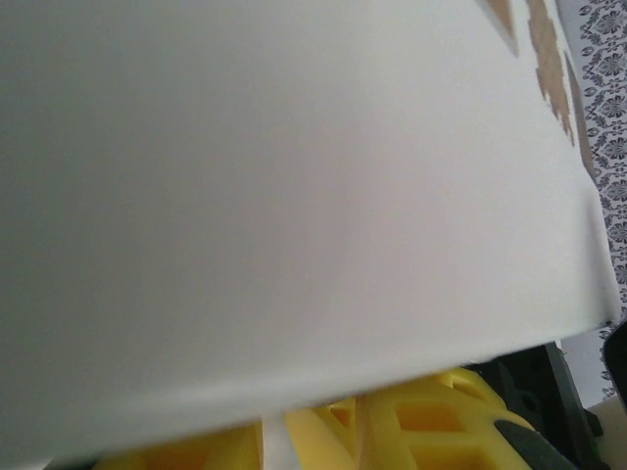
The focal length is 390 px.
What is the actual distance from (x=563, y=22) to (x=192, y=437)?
74.7 cm

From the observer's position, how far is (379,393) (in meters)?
0.073

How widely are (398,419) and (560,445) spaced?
8.3cm

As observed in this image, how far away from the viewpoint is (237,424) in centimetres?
6.2

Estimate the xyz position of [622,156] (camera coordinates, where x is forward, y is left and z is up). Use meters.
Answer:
(0.537, -0.445, 0.116)

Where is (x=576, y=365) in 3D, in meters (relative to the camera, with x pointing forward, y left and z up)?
(0.575, -0.407, -0.192)

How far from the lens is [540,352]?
0.137 metres

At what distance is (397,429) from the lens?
0.061 meters

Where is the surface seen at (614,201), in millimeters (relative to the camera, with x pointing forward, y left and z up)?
(545, -440, 53)

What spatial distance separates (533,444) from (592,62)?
0.692 meters

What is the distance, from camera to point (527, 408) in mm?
123

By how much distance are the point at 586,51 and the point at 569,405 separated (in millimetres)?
635

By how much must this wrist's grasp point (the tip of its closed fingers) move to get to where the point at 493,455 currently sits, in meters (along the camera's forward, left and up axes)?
(-0.039, -0.026, 0.003)

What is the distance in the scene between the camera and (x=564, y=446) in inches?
4.51

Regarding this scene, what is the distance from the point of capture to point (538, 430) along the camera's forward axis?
0.118 meters

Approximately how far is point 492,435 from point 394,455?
0.66 inches

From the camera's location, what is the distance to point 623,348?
10.8cm

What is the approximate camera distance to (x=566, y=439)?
115 mm
